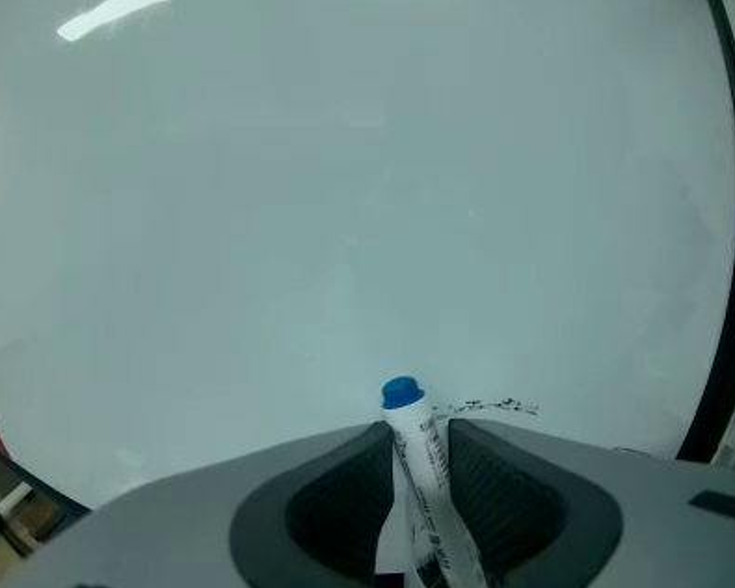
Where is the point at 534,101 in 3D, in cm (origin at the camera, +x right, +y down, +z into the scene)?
(6.3, -7.7, 8.5)

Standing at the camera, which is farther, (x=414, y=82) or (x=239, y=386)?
(x=239, y=386)

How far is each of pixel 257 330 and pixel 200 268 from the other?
0.034m

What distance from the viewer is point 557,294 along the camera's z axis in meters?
0.099

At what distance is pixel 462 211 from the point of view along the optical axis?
0.315 ft

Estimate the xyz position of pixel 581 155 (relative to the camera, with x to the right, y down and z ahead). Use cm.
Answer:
(8.5, -5.8, 8.7)

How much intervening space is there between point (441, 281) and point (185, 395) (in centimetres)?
12.6

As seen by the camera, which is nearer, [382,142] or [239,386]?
[382,142]

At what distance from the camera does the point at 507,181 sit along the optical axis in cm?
9.2

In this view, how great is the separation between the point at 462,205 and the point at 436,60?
58 mm

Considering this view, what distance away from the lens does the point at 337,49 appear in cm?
8.7

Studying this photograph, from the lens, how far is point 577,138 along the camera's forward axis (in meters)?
0.086

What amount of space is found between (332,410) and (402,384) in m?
0.034

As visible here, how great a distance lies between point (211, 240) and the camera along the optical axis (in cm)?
10.4

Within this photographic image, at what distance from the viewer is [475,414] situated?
11.2 cm

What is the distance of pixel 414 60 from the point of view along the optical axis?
0.086 meters

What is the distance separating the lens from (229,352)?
0.113 meters

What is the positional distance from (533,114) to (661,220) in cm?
8.3

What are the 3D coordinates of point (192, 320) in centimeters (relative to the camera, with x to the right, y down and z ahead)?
(-7.4, 1.1, 11.2)

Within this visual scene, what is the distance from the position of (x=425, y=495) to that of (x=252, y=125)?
0.160m
